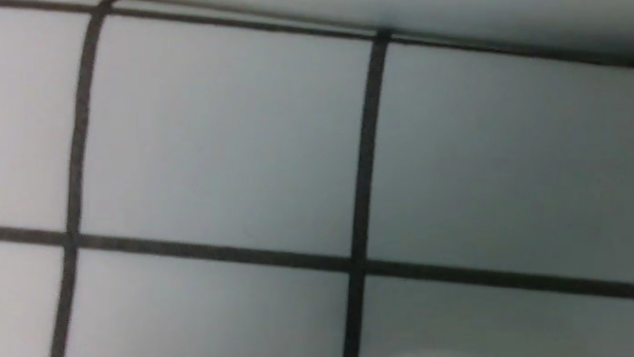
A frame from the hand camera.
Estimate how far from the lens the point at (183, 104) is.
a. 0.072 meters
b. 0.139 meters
b. 0.139 meters
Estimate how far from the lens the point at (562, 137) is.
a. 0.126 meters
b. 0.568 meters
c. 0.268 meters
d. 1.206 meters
a. 0.126 meters
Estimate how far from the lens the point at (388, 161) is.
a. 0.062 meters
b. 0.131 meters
b. 0.131 meters
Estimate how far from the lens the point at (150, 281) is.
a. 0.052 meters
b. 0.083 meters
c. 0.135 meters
c. 0.135 meters
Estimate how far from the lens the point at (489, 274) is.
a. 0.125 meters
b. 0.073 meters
a. 0.125 meters
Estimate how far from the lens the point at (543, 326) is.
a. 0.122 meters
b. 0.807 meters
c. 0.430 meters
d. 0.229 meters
a. 0.122 meters
